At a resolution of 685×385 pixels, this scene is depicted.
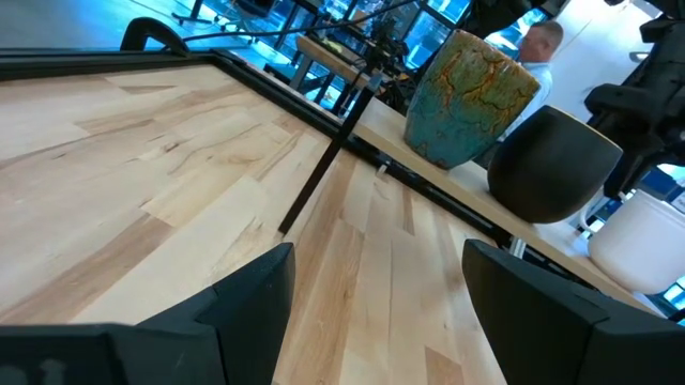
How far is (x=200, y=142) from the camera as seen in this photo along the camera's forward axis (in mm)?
443

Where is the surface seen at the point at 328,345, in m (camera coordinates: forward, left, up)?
(0.292, 0.015, -0.127)

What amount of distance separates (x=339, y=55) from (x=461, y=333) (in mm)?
1948

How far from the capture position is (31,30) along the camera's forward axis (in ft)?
6.793

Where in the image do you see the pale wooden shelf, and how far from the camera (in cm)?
[423, 171], 34.8 cm

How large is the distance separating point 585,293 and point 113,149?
0.398 m

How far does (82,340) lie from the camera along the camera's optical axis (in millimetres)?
35

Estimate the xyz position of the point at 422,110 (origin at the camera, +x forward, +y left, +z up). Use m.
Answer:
(0.340, -0.075, 0.084)

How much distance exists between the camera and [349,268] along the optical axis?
0.399 m

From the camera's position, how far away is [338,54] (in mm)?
2111

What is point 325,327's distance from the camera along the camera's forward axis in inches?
12.08

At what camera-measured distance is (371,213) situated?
21.74 inches

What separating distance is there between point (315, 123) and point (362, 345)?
0.529m

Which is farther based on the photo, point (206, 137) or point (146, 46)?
point (146, 46)

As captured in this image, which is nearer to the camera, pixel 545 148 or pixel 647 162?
pixel 545 148

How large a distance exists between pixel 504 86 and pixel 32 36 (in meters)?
2.761

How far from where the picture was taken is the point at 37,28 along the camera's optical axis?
7.021 ft

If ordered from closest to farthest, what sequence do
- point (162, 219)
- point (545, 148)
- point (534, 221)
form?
point (162, 219) → point (545, 148) → point (534, 221)
